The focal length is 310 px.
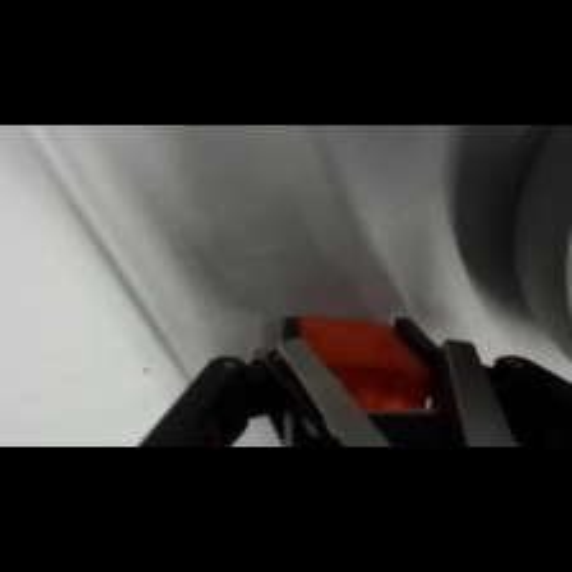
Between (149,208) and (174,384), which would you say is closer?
(149,208)

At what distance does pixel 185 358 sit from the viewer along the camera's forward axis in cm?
18.3

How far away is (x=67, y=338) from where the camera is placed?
0.180 m

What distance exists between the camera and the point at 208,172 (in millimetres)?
157

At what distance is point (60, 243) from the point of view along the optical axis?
16.6cm

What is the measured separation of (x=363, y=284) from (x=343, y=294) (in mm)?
13

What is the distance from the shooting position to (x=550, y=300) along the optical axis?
0.403ft

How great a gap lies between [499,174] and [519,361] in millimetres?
101

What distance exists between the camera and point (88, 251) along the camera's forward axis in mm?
167

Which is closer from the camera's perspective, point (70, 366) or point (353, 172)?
point (353, 172)

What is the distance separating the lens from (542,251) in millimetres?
121

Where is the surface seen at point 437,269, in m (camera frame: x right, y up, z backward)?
(0.082, 0.011, -0.169)

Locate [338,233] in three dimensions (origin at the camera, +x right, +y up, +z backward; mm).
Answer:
(27, 30, -164)

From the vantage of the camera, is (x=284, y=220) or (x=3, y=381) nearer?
(x=284, y=220)

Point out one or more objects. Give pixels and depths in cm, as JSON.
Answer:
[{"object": "red cube", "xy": [363, 363], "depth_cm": 11.7}]

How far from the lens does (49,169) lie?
15.7 cm

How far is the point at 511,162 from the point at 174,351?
207mm

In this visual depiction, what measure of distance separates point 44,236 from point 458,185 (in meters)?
0.219
